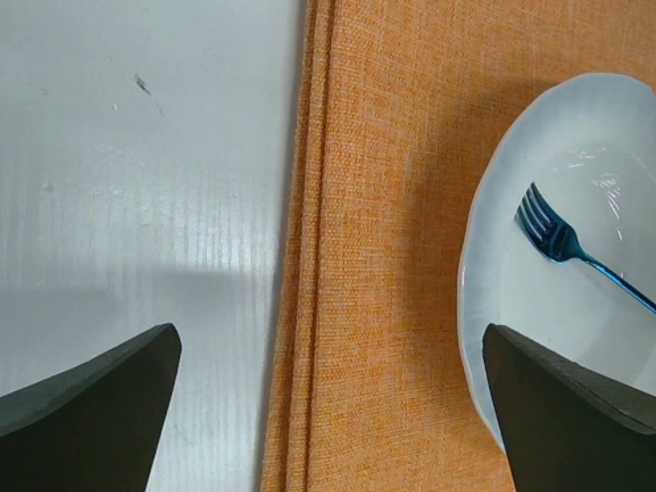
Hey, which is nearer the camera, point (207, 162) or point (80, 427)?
Looks like point (80, 427).
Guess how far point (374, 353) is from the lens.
Somewhere near 230 mm.
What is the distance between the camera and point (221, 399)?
Depth: 210 mm.
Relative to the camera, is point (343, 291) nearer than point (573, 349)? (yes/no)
yes
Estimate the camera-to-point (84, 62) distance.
Estimated at 183 mm.
